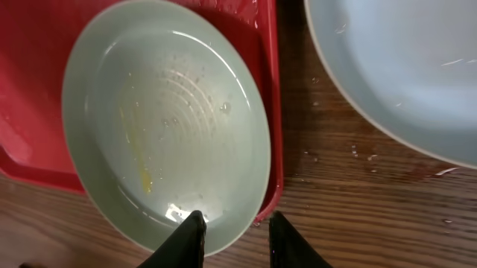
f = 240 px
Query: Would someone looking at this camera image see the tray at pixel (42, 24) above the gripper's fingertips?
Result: yes
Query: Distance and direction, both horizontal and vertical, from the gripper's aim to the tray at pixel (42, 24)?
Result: left 0.179 m / up 0.070 m
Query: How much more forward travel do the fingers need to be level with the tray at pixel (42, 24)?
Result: approx. 0.167 m
